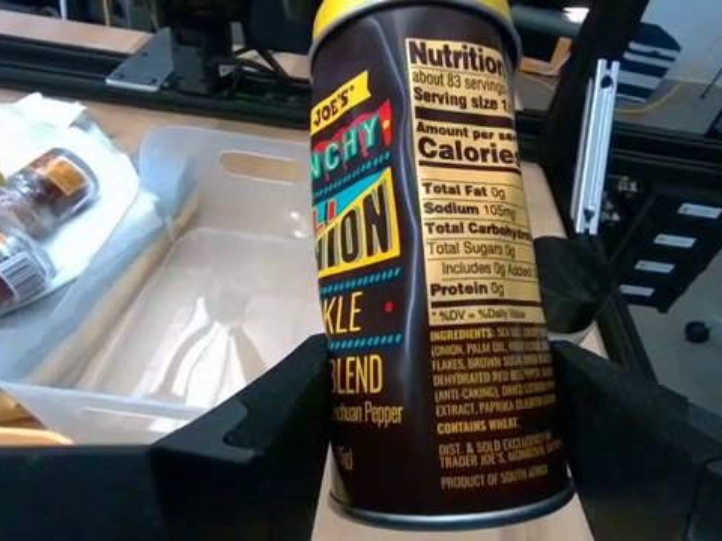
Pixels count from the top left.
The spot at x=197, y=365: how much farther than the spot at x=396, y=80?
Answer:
19.5 cm
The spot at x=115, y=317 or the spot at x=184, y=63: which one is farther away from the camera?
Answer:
the spot at x=184, y=63
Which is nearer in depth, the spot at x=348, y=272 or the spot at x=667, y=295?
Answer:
the spot at x=348, y=272
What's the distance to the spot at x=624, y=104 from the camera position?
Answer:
275.5 cm
